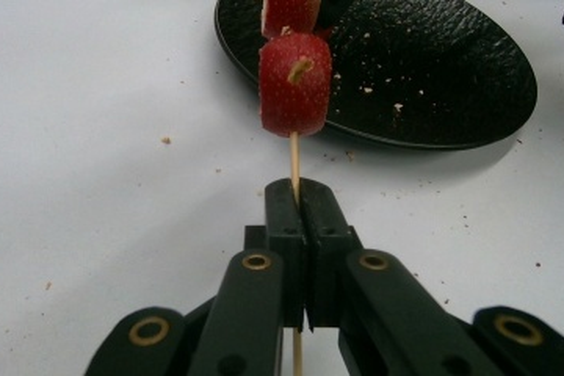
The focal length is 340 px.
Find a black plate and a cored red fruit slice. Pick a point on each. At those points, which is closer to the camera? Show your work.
Black plate: at (434, 82), depth ≈ 21.8 cm
Cored red fruit slice: at (295, 58), depth ≈ 8.5 cm
Depths: 8.5 < 21.8
Closer: cored red fruit slice
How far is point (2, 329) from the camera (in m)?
0.12
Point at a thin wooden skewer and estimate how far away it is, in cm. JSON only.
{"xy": [295, 185], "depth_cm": 10.0}
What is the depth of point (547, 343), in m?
0.05
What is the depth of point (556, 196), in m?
0.19
